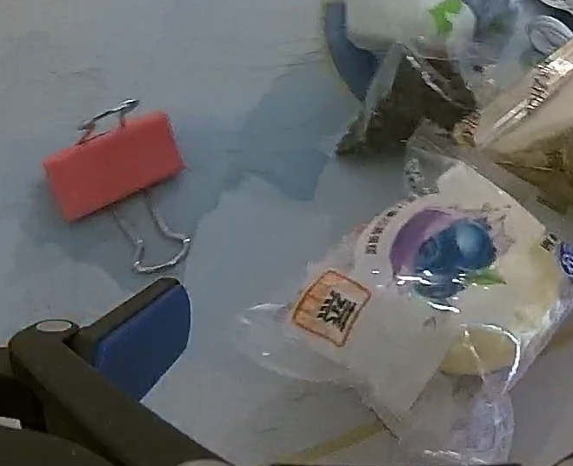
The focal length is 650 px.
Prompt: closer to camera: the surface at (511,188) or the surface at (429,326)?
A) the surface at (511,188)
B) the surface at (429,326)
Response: B)

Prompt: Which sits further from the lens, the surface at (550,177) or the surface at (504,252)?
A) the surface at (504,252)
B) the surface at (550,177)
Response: B)

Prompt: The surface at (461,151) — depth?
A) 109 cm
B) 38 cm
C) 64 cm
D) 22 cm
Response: D)

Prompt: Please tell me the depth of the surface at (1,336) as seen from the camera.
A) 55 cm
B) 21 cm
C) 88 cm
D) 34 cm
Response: B)

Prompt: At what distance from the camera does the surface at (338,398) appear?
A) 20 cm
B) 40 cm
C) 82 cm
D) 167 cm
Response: A)

